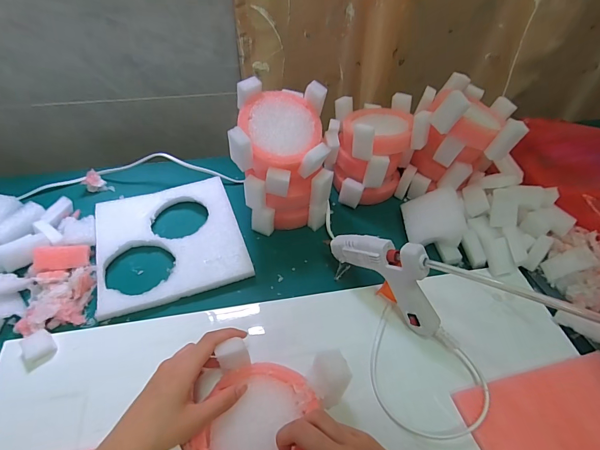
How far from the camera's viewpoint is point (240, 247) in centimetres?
45.0

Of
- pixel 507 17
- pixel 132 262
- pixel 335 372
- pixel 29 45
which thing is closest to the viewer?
pixel 335 372

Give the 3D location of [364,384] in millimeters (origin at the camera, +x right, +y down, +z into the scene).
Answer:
(65, 159, 352)

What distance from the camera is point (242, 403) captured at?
12.43 inches

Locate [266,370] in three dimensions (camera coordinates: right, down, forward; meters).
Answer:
(-0.032, 0.138, 0.334)

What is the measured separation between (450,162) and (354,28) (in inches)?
11.77

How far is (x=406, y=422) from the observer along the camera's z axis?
13.11 inches

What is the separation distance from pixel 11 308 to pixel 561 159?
2.359 feet

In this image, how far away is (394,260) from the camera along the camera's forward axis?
1.190 ft

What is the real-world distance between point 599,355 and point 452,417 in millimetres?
177

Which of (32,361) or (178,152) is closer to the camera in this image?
(32,361)

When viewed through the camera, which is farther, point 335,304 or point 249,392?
point 335,304

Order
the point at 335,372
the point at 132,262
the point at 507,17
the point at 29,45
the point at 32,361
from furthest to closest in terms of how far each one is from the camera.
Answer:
the point at 507,17
the point at 29,45
the point at 132,262
the point at 32,361
the point at 335,372

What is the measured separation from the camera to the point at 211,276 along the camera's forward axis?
42.3 cm

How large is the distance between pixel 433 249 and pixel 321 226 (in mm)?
157

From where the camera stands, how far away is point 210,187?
0.522 m

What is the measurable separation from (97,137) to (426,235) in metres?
0.605

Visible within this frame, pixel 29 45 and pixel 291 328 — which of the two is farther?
pixel 29 45

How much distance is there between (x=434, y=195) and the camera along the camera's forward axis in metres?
0.483

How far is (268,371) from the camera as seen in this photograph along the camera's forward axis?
1.095 ft

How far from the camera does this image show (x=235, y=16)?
0.560m

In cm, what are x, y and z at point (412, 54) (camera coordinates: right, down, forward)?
(21.4, -32.4, 67.3)

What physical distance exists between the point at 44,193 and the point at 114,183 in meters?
0.090
